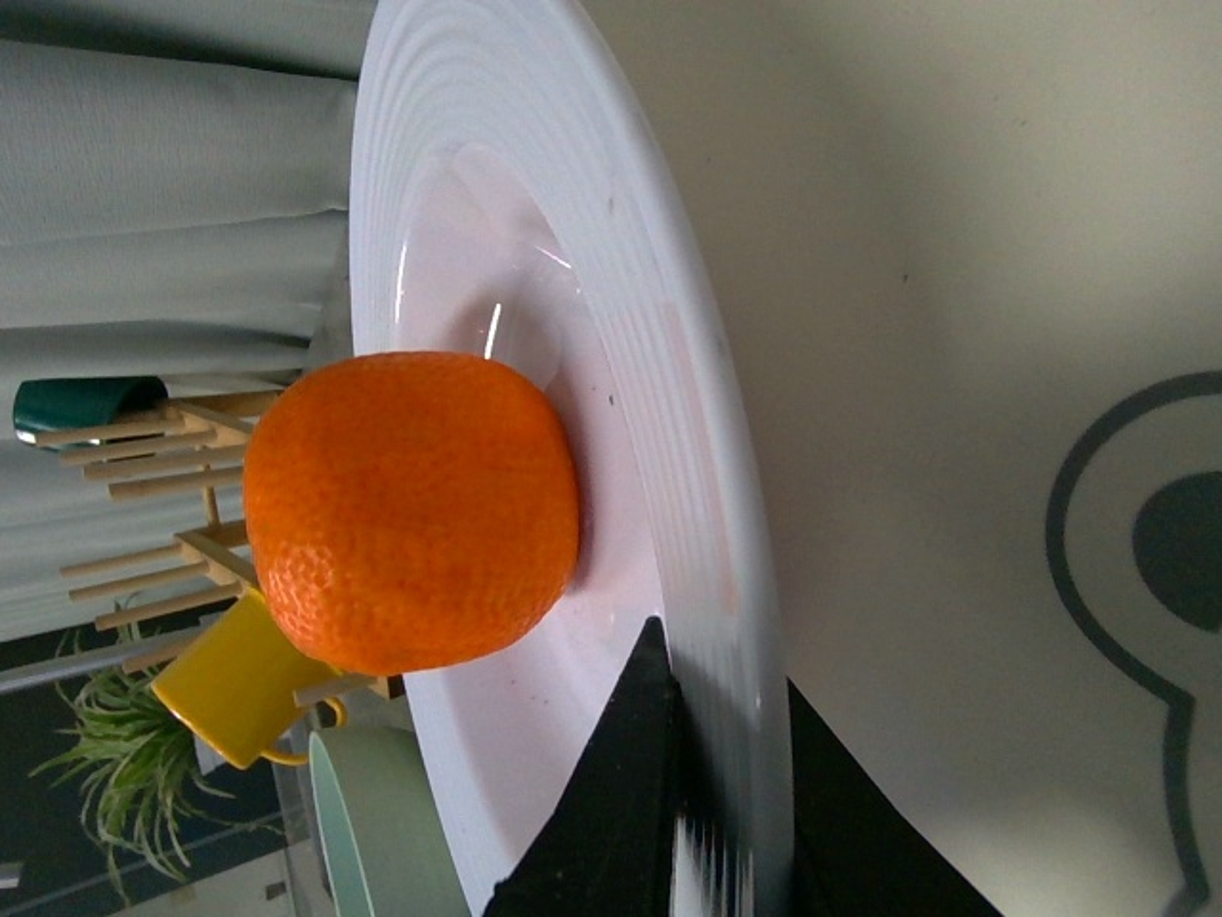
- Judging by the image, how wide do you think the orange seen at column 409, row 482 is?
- About 62 mm.
